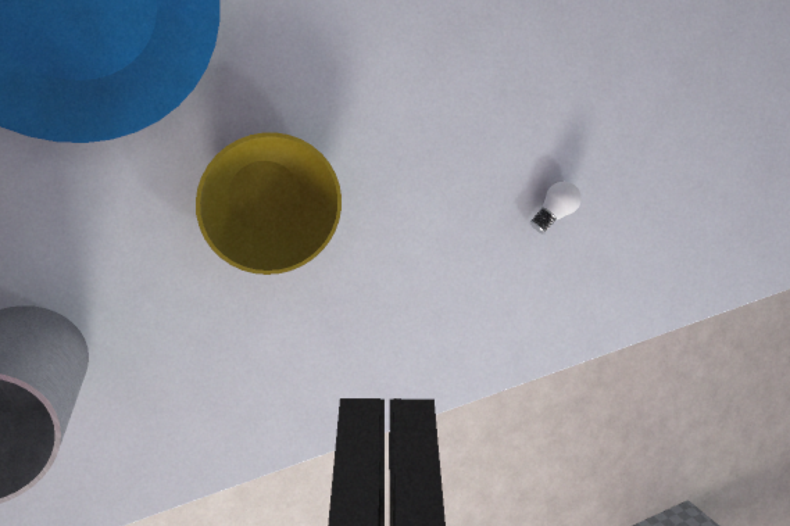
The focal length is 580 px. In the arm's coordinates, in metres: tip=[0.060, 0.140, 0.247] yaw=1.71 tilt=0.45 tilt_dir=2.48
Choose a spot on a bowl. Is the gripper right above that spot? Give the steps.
Bowl: at (268, 203)
Spot straight below the gripper: (250, 196)
Error right in the picture ≈ 0.013 m
Error up in the picture ≈ -0.006 m
Picture right, in the arm's axes = (cos(yaw), sin(yaw)) = (cos(1.71), sin(1.71)) = (-0.139, 0.990)
Picture up, in the arm's axes = (-sin(yaw), cos(yaw)) = (-0.990, -0.139)
Move = error right · picture right + error up · picture up = 0.013 · (-0.139, 0.990) + (-0.006) · (-0.990, -0.139) = (0.004, 0.014) m
Target = tip + move = (0.060, 0.140) + (0.004, 0.014) = (0.064, 0.154) m
Length of the move = √(0.004² + 0.014²) = 0.015 m
Lined up (within 0.02 m)? 0.015 < 0.02, so yes
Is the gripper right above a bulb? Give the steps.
Bulb: at (557, 206)
Spot straight below the gripper: (250, 196)
Error right in the picture ≈ 0.256 m
Error up in the picture ≈ -0.021 m
Picture right, in the arm's axes = (cos(yaw), sin(yaw)) = (cos(1.71), sin(1.71)) = (-0.139, 0.990)
Picture up, in the arm's axes = (-sin(yaw), cos(yaw)) = (-0.990, -0.139)
Move = error right · picture right + error up · picture up = 0.256 · (-0.139, 0.990) + (-0.021) · (-0.990, -0.139) = (-0.015, 0.256) m
Target = tip + move = (0.060, 0.140) + (-0.015, 0.256) = (0.045, 0.396) m
Length of the move = √((-0.015)² + 0.256²) = 0.256 m
Lined up (within 0.02 m)? 0.256 ≥ 0.02, so no
